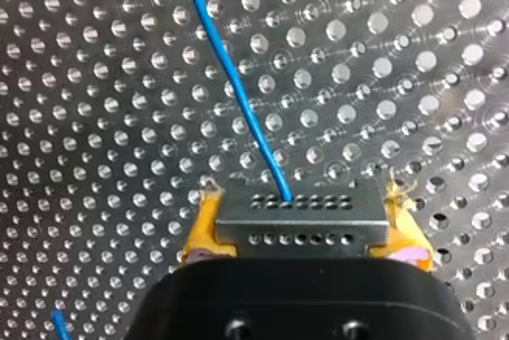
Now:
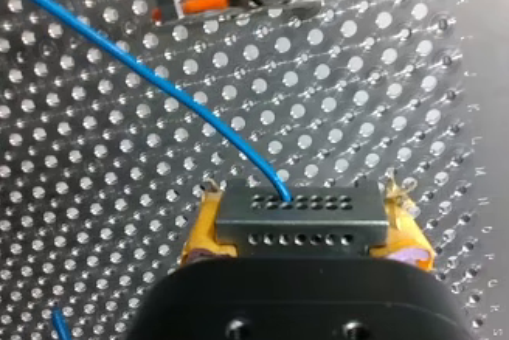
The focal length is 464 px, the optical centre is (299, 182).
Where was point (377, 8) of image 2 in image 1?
out of view
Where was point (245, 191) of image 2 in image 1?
on the gripper
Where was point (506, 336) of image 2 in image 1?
out of view
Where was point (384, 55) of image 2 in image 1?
out of view
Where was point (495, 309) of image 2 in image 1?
out of view
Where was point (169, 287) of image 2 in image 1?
on the gripper
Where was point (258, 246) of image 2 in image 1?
moved
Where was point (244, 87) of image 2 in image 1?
out of view
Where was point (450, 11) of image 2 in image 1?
out of view
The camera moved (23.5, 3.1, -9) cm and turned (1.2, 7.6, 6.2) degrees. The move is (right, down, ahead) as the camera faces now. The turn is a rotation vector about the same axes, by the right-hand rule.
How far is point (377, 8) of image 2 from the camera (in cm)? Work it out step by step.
Same point in image 1: out of view, so can't triangulate
Depth by eye ≈ 26.2 cm
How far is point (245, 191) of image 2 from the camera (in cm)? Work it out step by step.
Same point in image 1: it moves with the camera, so can't triangulate
Depth by eye ≈ 12.9 cm
